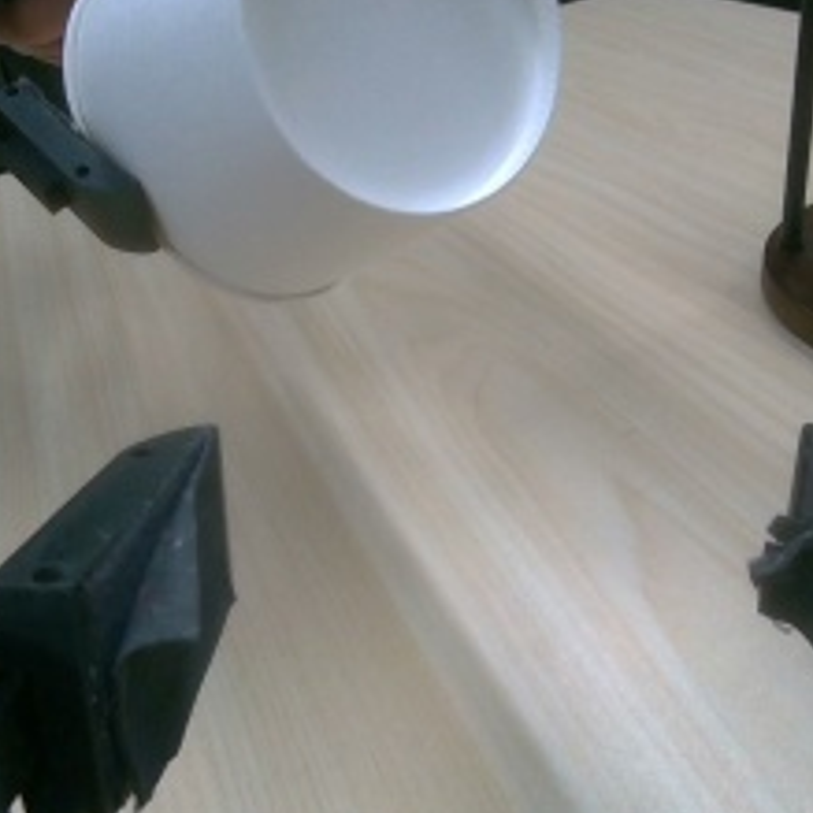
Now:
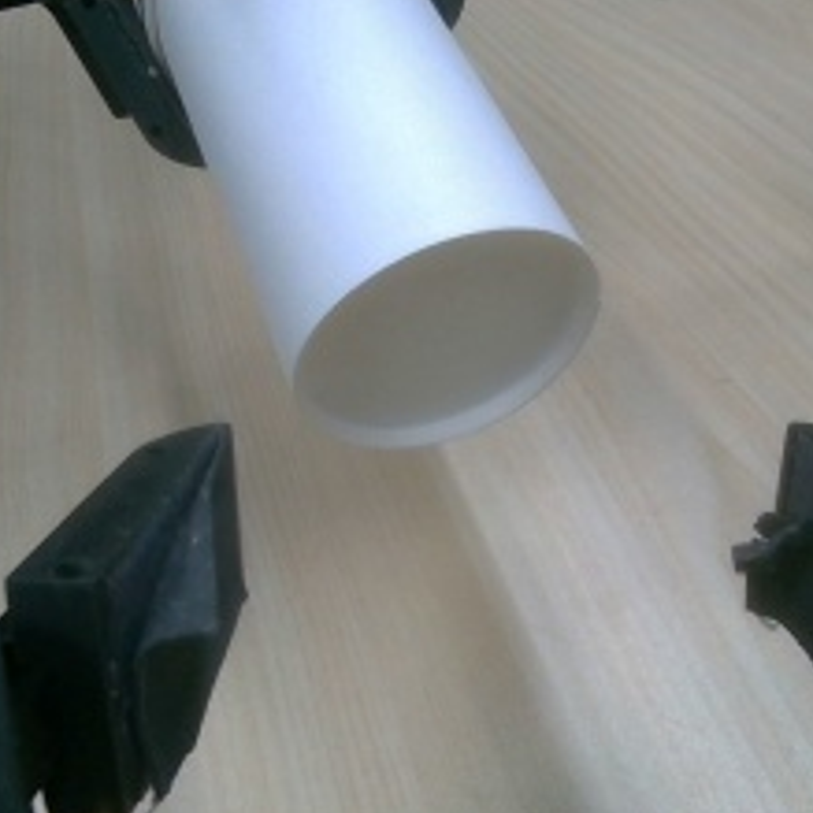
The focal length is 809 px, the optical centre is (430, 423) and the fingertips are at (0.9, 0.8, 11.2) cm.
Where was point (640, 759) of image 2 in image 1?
[583, 790]
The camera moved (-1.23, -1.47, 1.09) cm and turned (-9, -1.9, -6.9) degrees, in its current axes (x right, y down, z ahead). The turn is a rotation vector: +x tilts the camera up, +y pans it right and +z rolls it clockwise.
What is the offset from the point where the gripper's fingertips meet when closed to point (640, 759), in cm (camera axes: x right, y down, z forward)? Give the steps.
Same point in image 1: (583, 790)
Lens distortion: small
Without the rotation = (583, 790) rotated by (9, 1.9, 6.9) degrees = (566, 664)
Disparity in y = 664 − 759 = -95 px
Pixels from centre = 664 − 423 = 241 px
Depth = (focal length × move down − pixels from centre × move ahead) ÷ disparity = (809 × (-1.47) − 241 × 1.09) ÷ (-95) = (-1189.23 − 262.69) ÷ (-95) = -1451.92 ÷ (-95) = 15.3 cm
Right of the camera = (x − centre x) × depth ÷ focal length = (640 − 430) × 15.3 ÷ 809 = 4.0 cm
Down from the camera = (y − centre y) × depth ÷ focal length = (759 − 423) × 15.3 ÷ 809 = 6.4 cm
Offset = (right, down, depth) − fingertips = (4.0, 6.4, 15.3) − (0.9, 0.8, 11.2) = (3.1, 5.6, 4.1) cm
Would closing now pinch that exact spot? no
